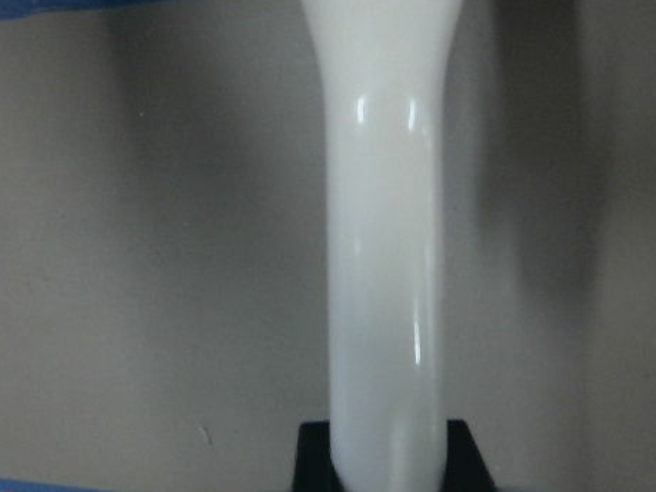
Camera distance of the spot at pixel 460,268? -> About 0.244 meters from the camera.
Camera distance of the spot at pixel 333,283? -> About 0.136 meters from the camera.
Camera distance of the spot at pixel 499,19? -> About 0.209 meters from the camera.
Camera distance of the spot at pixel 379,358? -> About 0.132 meters from the camera.
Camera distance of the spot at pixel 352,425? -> About 0.134 meters from the camera.
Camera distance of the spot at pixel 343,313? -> About 0.134 meters from the camera.
